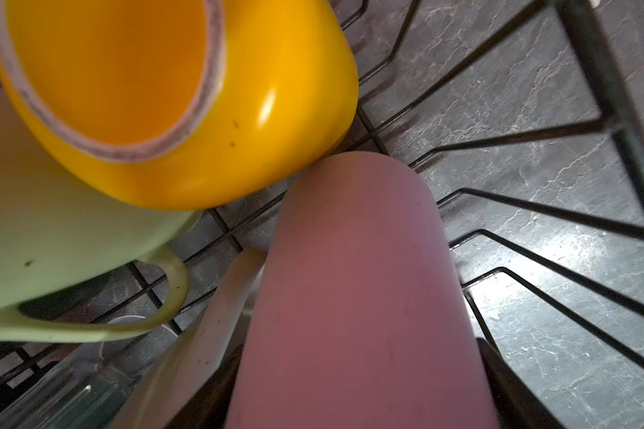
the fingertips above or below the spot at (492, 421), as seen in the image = above
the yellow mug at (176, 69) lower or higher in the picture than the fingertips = higher
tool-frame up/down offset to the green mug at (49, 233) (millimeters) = up: 36
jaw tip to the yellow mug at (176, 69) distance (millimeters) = 92
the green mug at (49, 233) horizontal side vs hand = left
